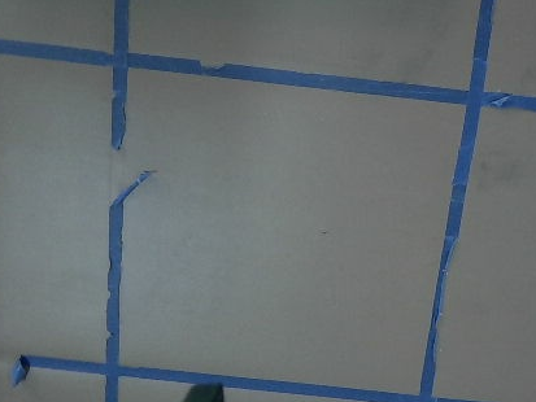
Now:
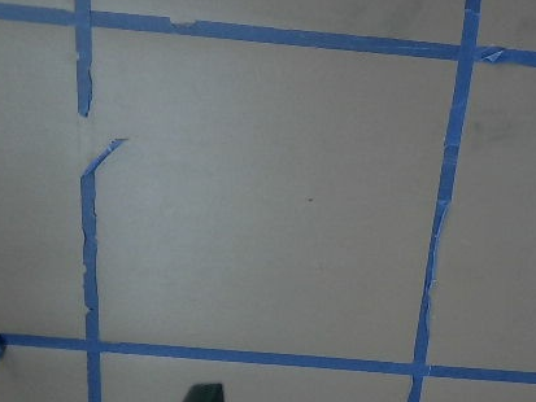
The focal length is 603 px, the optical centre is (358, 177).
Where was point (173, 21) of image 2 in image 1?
[203, 64]
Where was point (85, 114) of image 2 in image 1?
[117, 148]
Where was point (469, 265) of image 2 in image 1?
[475, 299]
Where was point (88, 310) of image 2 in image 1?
[110, 335]
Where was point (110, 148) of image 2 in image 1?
[139, 180]
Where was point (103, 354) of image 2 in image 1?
[121, 378]
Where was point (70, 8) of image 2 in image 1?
[109, 50]
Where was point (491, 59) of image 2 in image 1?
[497, 104]
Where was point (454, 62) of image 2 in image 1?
[463, 106]
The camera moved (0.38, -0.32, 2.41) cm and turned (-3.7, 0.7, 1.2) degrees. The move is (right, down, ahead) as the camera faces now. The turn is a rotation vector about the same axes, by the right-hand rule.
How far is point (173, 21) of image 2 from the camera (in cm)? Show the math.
Match in image 1: (203, 64)
Lens distortion: small
With the camera's turn undone = (203, 64) rotated by (3.7, -0.7, -1.2) degrees = (190, 26)
Shift in x = 190 − 173 = 17 px
Pixels from centre = 190 − 358 = -168 px
Depth = (focal length × move right − pixels from centre × move ahead) ÷ shift = (603 × 0.38 − (-168) × 2.41) ÷ 17 = (229.14 − (-404.88)) ÷ 17 = 634.02 ÷ 17 = 37.3 cm
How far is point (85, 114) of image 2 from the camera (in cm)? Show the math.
Match in image 1: (117, 148)
Lens distortion: small
With the camera's turn undone = (117, 148) rotated by (3.7, -0.7, -1.2) degrees = (106, 114)
Shift in x = 106 − 85 = 21 px
Pixels from centre = 106 − 358 = -252 px
Depth = (focal length × move right − pixels from centre × move ahead) ÷ shift = (603 × 0.38 − (-252) × 2.41) ÷ 21 = (229.14 − (-607.32)) ÷ 21 = 836.46 ÷ 21 = 39.8 cm
